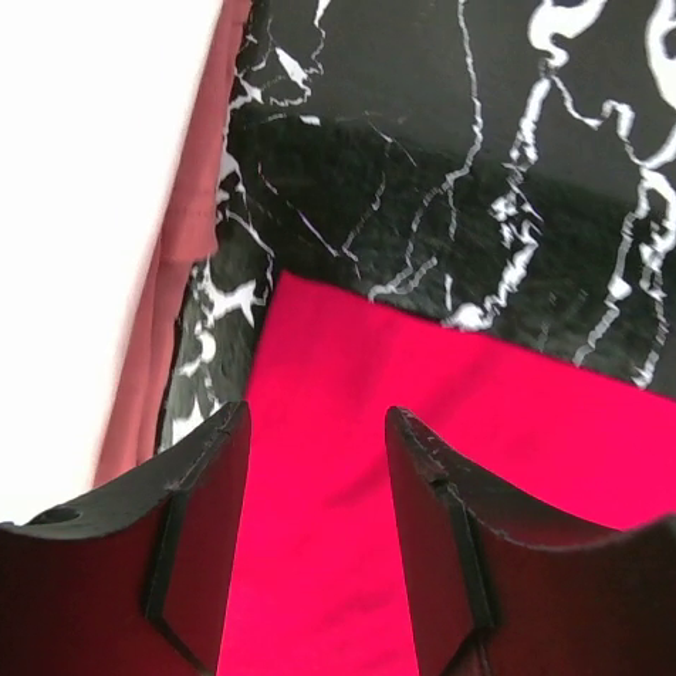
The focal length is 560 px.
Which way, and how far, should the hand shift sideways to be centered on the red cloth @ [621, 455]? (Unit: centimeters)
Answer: Right by 11.7 cm
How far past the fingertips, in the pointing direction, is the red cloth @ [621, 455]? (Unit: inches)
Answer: 1.0 in
